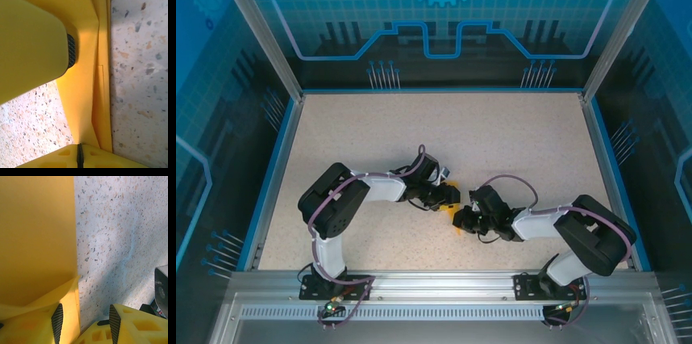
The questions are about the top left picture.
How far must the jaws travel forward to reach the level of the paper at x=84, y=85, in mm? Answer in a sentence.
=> The paper at x=84, y=85 lies ahead of the gripper tips, along the gripper axis, by 6 mm.
